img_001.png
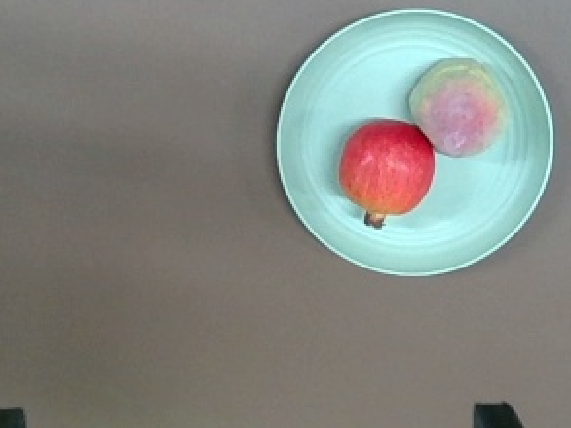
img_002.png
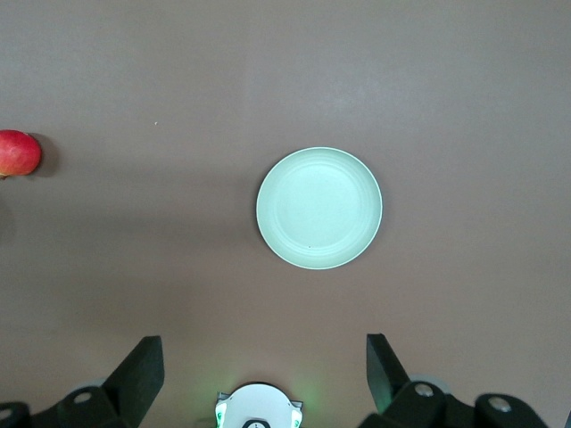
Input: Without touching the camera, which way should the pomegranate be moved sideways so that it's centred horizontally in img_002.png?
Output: right
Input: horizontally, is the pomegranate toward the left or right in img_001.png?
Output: right
